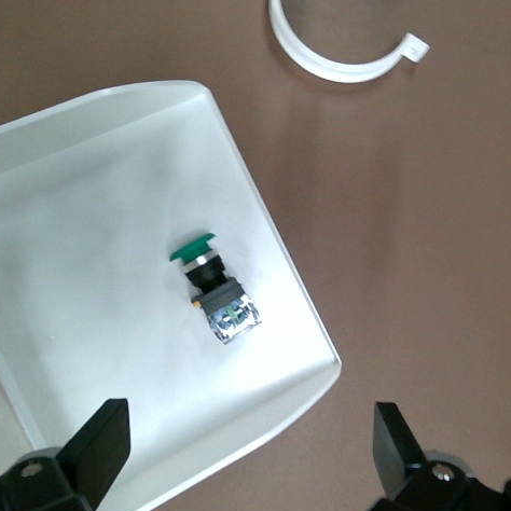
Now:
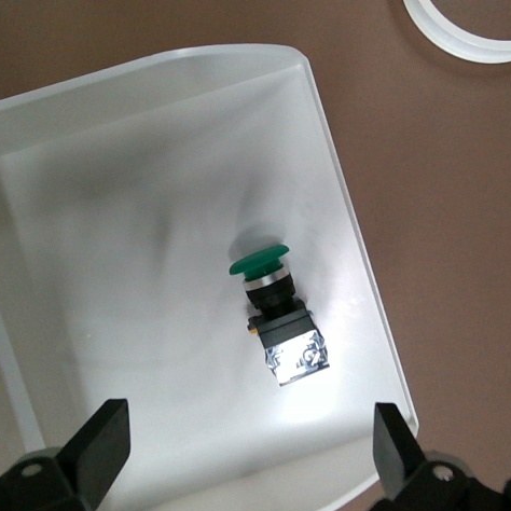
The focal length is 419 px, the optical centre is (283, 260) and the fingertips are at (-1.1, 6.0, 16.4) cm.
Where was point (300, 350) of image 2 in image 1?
[236, 313]
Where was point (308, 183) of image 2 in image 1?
[224, 185]
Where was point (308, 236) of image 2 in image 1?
[229, 225]
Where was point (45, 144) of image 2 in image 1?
out of view
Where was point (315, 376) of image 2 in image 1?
[251, 332]
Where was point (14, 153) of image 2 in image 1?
out of view
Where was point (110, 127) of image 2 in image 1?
[52, 158]
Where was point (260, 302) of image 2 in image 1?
[198, 279]
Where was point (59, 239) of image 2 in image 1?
[20, 256]
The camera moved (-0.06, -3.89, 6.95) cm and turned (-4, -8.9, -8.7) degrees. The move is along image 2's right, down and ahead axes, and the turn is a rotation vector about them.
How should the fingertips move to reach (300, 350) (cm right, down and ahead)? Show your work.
In image 1: (236, 313)
Lens distortion: small
Corrected for the turn = (236, 313) rotated by (4, 8.9, 8.7) degrees = (296, 281)
Parallax in y = 281 − 350 = -69 px
Pixels from centre = 281 − 260 = 21 px
Depth = (focal length × move down − pixels from centre × move ahead) ÷ parallax = (419 × (-3.89) − 21 × 6.95) ÷ (-69) = (-1629.91 − 145.95) ÷ (-69) = -1775.86 ÷ (-69) = 25.7 cm
Right of the camera = (x − centre x) × depth ÷ focal length = (300 − 283) × 25.7 ÷ 419 = 1.0 cm
Down from the camera = (y − centre y) × depth ÷ focal length = (350 − 260) × 25.7 ÷ 419 = 5.5 cm
From the fingertips = (right, down, depth) − fingertips = (1.0, 5.5, 25.7) − (-1.1, 6.0, 16.4) = (2.1, -0.5, 9.3) cm
If I closed now, would that point be between the fingertips? no
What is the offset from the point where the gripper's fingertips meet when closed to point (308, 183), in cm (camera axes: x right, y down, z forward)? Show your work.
In image 1: (224, 185)
Lens distortion: small
Corrected for the turn = (224, 185) rotated by (4, 8.9, 8.7) degrees = (303, 152)
Parallax in y = 152 − 183 = -31 px
Pixels from centre = 152 − 260 = -108 px
Depth = (focal length × move down − pixels from centre × move ahead) ÷ parallax = (419 × (-3.89) − (-108) × 6.95) ÷ (-31) = (-1629.91 − (-750.6)) ÷ (-31) = -879.31 ÷ (-31) = 28.4 cm
Right of the camera = (x − centre x) × depth ÷ focal length = (308 − 283) × 28.4 ÷ 419 = 1.7 cm
Down from the camera = (y − centre y) × depth ÷ focal length = (183 − 260) × 28.4 ÷ 419 = -5.2 cm
From the fingertips = (right, down, depth) − fingertips = (1.7, -5.2, 28.4) − (-1.1, 6.0, 16.4) = (2.8, -11.2, 12.0) cm
If I closed now, would that point be between the fingertips? no
